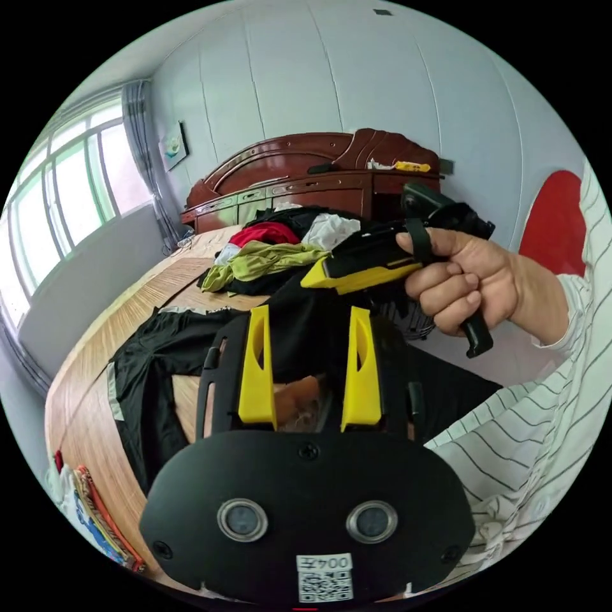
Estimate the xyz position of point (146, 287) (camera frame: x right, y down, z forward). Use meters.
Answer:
(-1.208, -0.185, 1.021)

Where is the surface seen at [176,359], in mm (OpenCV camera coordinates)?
(-400, 144, 453)

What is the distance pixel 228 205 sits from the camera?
132.5cm

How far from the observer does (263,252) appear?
0.64 meters

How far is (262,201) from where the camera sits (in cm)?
116.9

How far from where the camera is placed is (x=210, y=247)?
4.231 feet

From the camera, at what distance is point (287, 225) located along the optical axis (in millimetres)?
742

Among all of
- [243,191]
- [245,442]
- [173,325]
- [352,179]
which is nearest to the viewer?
[245,442]

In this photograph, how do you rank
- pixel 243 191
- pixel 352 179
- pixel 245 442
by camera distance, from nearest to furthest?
pixel 245 442, pixel 352 179, pixel 243 191

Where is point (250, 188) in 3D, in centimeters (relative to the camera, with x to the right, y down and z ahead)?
(-45.3, -96.8, 117.7)

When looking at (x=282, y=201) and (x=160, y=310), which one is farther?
(x=282, y=201)

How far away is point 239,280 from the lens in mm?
685

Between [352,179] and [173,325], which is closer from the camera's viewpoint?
[173,325]

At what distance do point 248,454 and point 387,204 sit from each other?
1.22 meters

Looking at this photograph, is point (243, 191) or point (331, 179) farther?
point (243, 191)

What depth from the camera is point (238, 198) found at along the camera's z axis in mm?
1252

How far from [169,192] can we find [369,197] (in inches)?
104.11

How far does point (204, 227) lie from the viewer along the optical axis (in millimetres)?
1570

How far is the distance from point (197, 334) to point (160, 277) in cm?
101.2

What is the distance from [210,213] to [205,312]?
1.39 m

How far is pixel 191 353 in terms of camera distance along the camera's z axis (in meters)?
0.47

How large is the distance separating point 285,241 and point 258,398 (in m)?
0.71

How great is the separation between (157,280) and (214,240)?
1.878 feet
